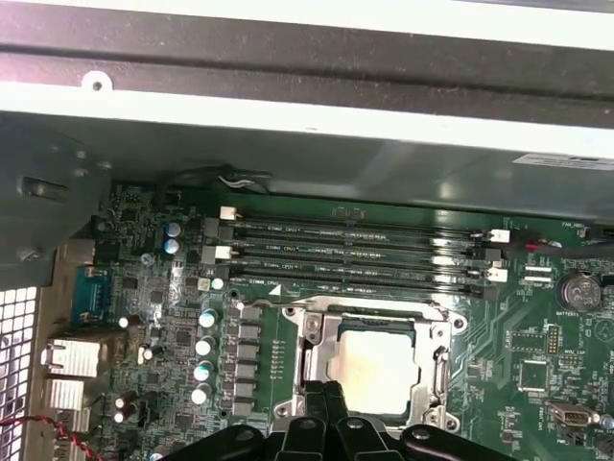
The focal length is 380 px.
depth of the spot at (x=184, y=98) roughly 6 cm
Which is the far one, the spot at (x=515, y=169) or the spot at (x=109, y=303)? the spot at (x=109, y=303)
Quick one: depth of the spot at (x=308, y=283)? roughly 21 cm
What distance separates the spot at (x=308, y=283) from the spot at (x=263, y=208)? roughly 5 cm
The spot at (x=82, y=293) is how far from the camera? roughly 20 cm
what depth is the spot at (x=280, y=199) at roughly 21 cm
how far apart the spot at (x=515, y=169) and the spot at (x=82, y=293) roughly 21 cm
